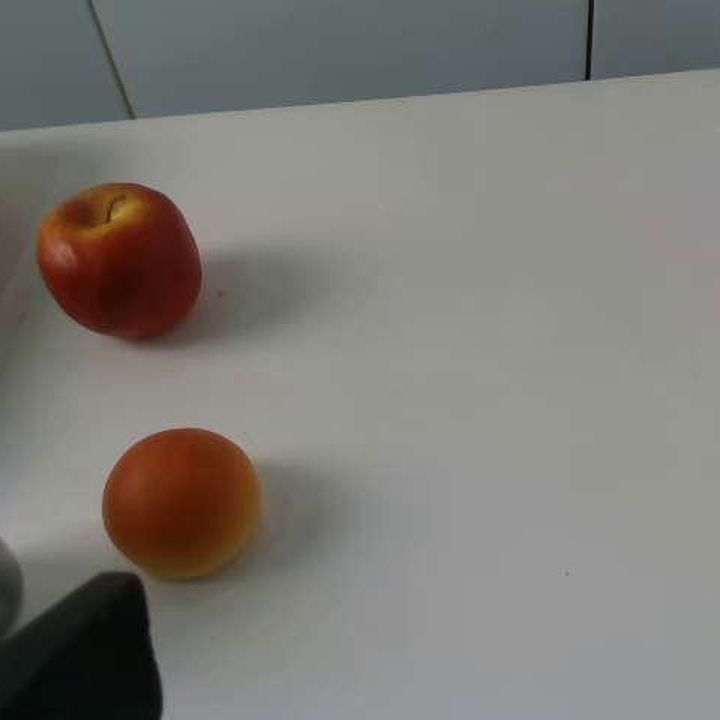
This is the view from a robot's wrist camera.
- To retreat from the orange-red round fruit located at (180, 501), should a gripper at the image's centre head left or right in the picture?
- Right.
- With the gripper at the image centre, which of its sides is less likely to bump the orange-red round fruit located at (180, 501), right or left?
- Right.
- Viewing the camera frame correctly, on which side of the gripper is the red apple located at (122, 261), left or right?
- Left.
